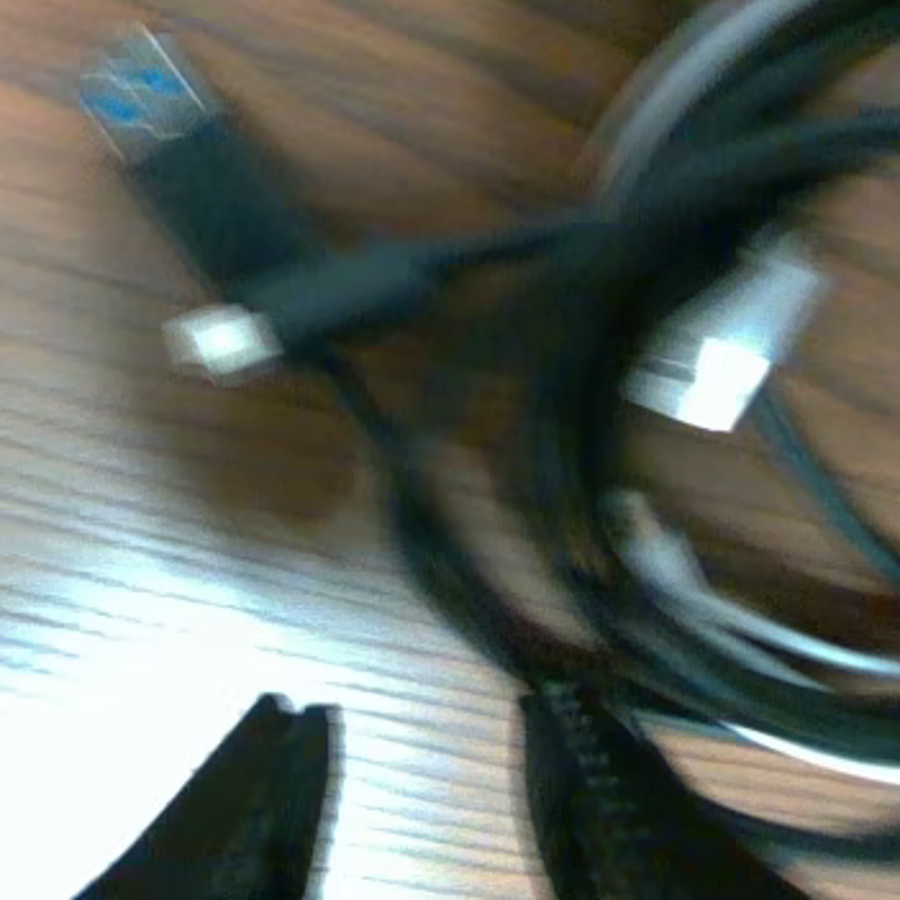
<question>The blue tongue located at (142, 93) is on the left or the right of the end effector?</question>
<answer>left</answer>
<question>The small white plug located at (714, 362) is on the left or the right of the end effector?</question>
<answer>right</answer>
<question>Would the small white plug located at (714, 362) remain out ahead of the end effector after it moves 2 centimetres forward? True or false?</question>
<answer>true</answer>
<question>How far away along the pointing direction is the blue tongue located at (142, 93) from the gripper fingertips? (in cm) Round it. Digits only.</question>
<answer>4</answer>
